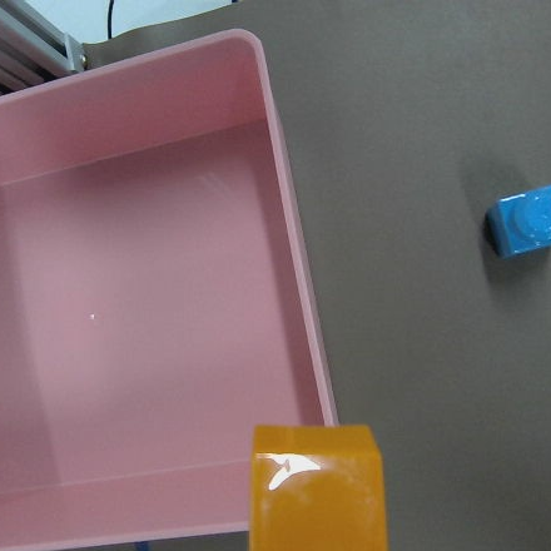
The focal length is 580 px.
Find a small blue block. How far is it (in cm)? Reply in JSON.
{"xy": [530, 219], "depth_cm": 30.2}
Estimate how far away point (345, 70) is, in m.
0.367
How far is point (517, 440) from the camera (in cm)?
34.3
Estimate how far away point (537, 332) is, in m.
0.342
